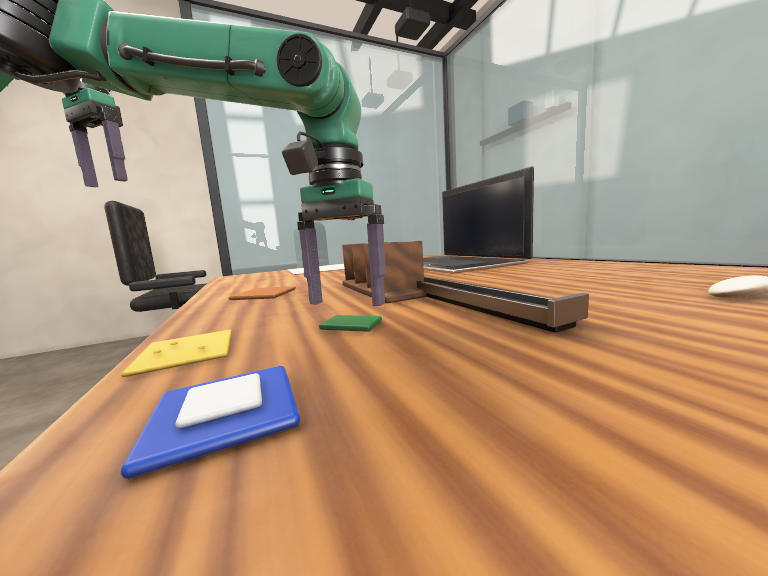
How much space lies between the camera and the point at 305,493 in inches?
5.34

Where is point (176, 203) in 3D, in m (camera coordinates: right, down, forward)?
(-2.249, -0.916, 3.210)

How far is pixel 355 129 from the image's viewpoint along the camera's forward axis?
363mm

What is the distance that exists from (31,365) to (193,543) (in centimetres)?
389.9

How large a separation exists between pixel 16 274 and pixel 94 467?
4.198 meters

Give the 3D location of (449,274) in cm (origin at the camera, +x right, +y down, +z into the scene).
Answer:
(18.0, -3.7, 81.4)

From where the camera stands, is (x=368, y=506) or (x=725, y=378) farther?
(x=725, y=378)

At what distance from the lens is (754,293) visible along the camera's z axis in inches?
15.19

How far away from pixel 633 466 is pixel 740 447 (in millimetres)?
59

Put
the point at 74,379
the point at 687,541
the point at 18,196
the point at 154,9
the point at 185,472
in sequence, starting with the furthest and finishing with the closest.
the point at 154,9 → the point at 18,196 → the point at 74,379 → the point at 185,472 → the point at 687,541

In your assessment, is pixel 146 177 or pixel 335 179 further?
pixel 146 177

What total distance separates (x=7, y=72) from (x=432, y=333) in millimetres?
494

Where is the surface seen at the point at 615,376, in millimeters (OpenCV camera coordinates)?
(171, 65, 219)

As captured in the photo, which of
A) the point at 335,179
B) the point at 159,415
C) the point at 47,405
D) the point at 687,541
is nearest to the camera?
the point at 687,541

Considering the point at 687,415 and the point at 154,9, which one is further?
the point at 154,9

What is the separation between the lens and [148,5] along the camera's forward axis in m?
2.917

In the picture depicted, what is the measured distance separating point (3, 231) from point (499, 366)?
4370 mm

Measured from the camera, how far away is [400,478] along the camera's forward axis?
140 mm

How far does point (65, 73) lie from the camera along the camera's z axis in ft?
0.949

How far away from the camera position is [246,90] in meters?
0.282

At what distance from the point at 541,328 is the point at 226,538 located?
0.322 meters

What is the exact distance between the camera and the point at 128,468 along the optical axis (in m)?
0.149

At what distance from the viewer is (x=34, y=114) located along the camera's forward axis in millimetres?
2691
